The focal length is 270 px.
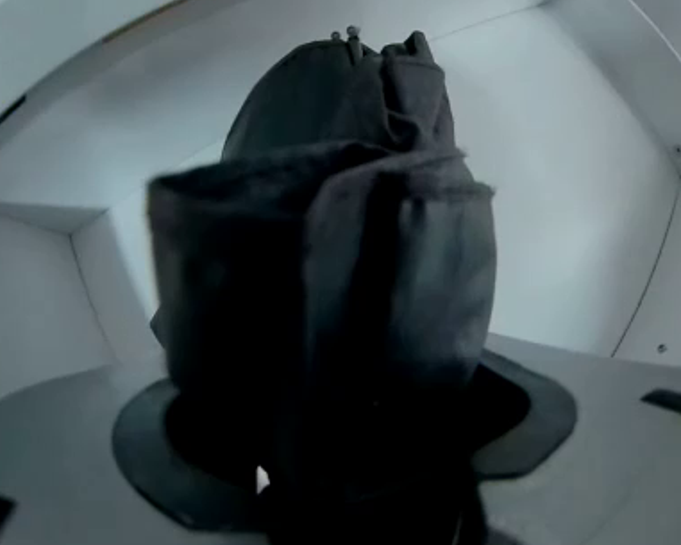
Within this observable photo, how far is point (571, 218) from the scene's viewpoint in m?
0.167

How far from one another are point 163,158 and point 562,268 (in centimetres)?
26.9

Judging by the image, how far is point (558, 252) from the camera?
166 millimetres

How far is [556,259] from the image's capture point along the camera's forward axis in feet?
0.545

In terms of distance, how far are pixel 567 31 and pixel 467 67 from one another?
208mm

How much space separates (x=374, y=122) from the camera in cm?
8.4

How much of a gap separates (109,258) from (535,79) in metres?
0.347

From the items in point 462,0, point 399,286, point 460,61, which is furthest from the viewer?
point 460,61

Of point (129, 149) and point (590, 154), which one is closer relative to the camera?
point (129, 149)

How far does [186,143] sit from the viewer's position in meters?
0.122

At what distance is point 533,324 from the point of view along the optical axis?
0.549 feet

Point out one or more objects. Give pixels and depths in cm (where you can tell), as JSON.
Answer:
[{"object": "black folded umbrella", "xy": [326, 281]}, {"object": "open white drawer", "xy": [580, 172], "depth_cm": 16.8}]

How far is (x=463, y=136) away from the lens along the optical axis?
0.506 feet

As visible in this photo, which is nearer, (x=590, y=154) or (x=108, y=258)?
(x=108, y=258)

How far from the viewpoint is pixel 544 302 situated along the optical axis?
16.7 cm

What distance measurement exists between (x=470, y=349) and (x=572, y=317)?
15.0 cm

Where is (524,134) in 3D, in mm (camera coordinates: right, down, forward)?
(142, -97, 161)

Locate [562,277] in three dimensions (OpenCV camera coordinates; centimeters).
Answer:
(16.0, 1.3, 16.7)
